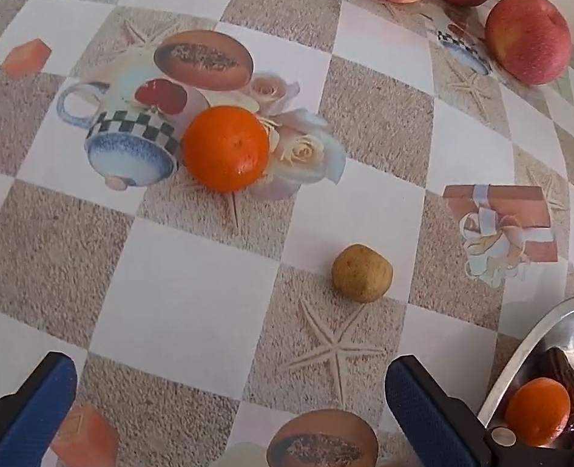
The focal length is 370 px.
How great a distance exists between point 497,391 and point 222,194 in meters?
0.160

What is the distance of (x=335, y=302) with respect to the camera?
169 millimetres

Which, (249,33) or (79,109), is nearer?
(79,109)

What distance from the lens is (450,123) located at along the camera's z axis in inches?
8.32

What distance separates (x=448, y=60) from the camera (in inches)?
9.16

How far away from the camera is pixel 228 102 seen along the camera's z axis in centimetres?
18.3

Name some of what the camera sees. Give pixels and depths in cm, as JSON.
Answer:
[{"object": "small brown fruit", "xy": [361, 272], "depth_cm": 15.3}]

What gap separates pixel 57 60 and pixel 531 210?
30.8 cm

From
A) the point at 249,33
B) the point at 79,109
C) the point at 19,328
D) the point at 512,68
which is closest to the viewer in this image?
the point at 19,328

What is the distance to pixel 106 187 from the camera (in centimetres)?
15.8

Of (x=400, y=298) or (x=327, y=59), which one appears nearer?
(x=400, y=298)

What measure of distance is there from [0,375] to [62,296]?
0.162ft

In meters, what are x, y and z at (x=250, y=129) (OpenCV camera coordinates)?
(-0.014, -0.043, 0.149)

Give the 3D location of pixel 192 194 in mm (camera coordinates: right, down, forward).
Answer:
(-43, -18, 167)

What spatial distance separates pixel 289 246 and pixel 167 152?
0.073m

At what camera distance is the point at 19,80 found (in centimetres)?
15.7

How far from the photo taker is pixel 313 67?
19.9 cm

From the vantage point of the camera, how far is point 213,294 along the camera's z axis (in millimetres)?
157
